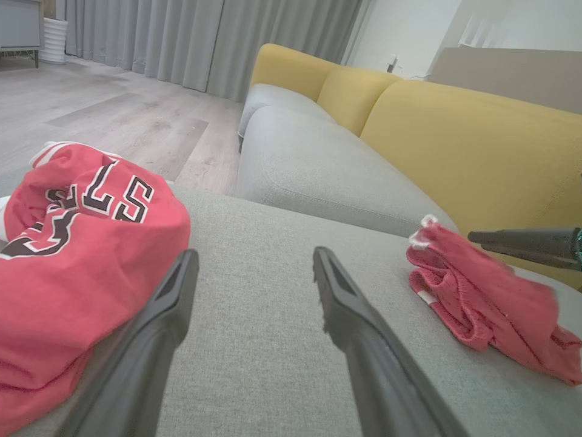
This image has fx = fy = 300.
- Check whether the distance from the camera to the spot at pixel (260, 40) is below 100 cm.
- nope
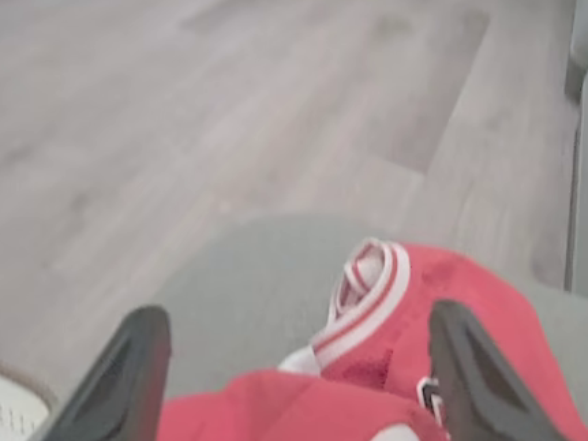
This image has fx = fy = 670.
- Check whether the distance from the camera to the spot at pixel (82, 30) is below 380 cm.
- yep
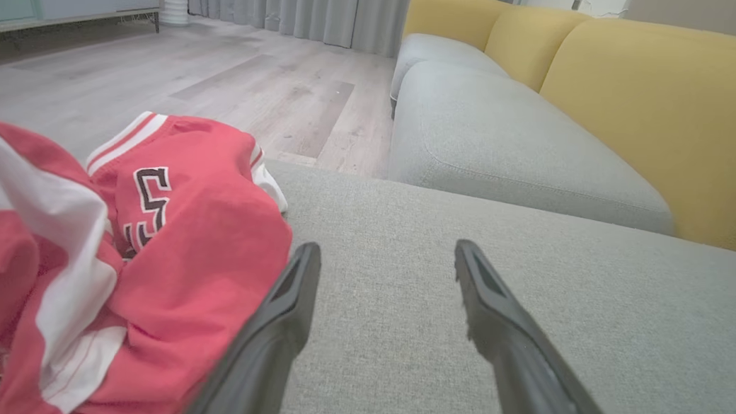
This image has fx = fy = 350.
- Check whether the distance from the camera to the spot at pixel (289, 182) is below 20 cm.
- nope
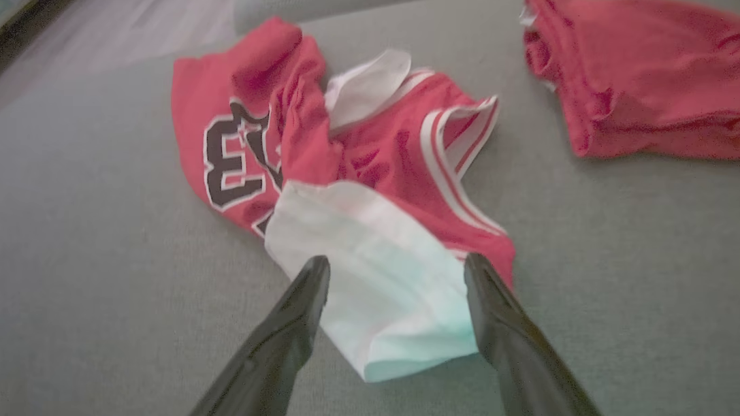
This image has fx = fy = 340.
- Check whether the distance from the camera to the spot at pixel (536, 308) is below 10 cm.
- nope
